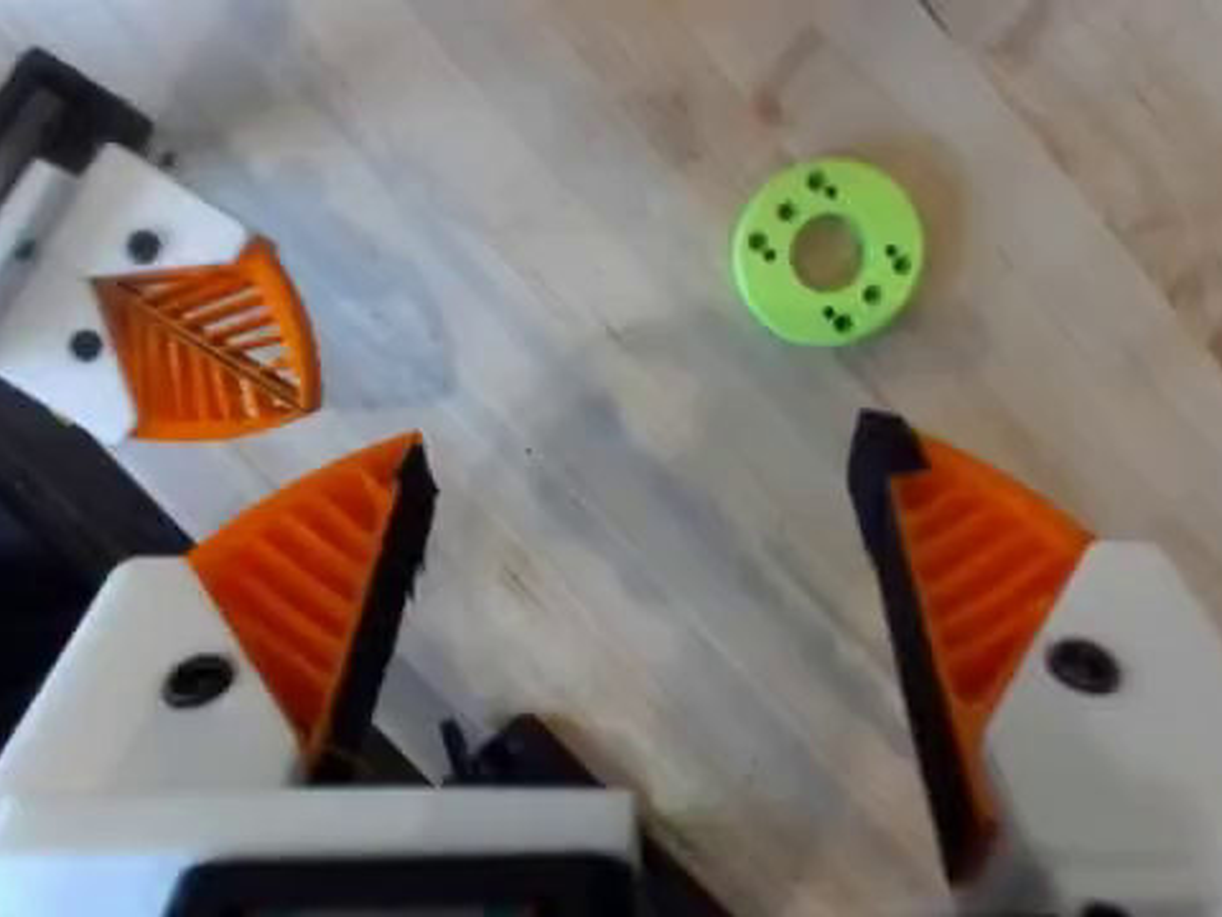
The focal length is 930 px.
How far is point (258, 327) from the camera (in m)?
0.30
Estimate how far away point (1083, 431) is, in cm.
47.4
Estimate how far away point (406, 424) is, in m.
0.48
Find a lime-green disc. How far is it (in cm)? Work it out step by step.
Location: (828, 187)
Opposite edges: (742, 294), (913, 209)
Apparent span = sqrt((913 - 742)^2 + (294 - 209)^2) = 191 px
Actual span: about 8.9 cm
Depth = focal length * actual span / apparent span = 930 * 8.9 / 191 = 43.3 cm
